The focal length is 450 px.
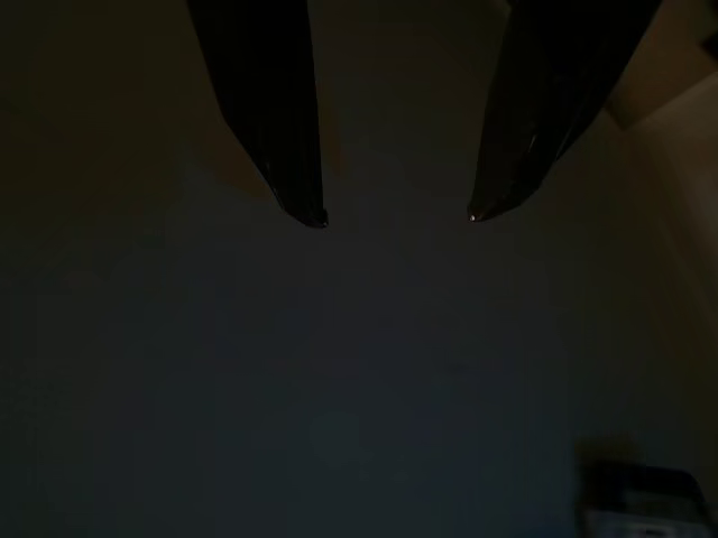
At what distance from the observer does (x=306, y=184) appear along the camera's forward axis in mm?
89

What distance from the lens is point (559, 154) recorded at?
8.2 cm

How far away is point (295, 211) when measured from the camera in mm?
99
